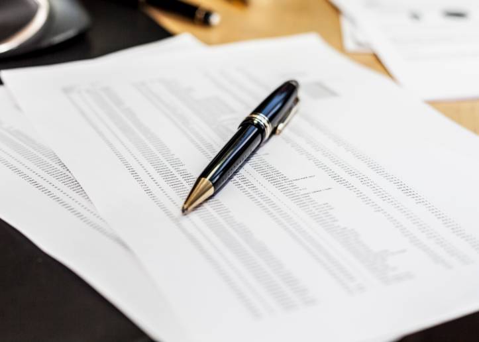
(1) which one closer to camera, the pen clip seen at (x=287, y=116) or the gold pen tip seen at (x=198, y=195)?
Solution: the gold pen tip
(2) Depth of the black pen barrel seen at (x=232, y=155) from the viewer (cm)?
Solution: 51.7 cm
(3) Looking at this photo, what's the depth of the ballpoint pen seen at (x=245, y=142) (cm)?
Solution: 52.9 cm
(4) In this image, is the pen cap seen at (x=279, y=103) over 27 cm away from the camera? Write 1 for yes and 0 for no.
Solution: 1
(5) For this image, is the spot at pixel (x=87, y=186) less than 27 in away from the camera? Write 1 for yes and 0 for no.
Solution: 1
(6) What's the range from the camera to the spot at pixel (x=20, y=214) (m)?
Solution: 0.487 m
